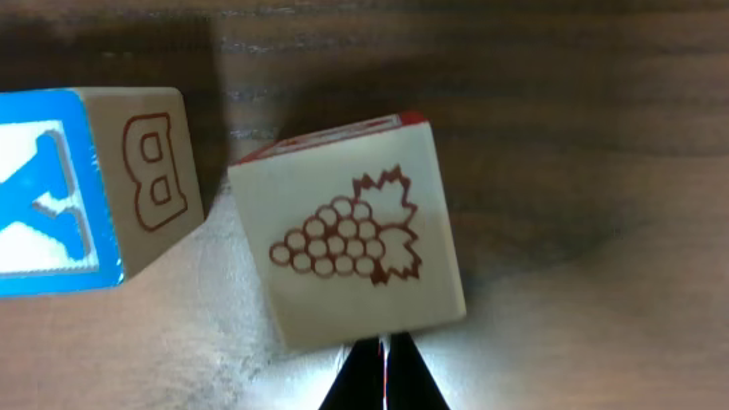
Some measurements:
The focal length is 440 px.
Operator: what's the real distance pixel (446, 316) to pixel (97, 389)
Give it in cm. Reply in plain English.
Robot: The distance separating pixel (446, 316) and pixel (97, 389) is roughly 9.3 cm.
Operator: Say the depth of pixel (417, 87). Give it in cm. Reply in plain English.
Robot: The distance between the lens and pixel (417, 87) is 8.6 cm.
Operator: Guess how far pixel (437, 365) is from the lens. Give it in cm. Reply in plain English.
Robot: Pixel (437, 365) is at a depth of 10.1 cm.
Operator: Quick sanity check: pixel (714, 165) more than 4 cm out from the camera?
Robot: Yes
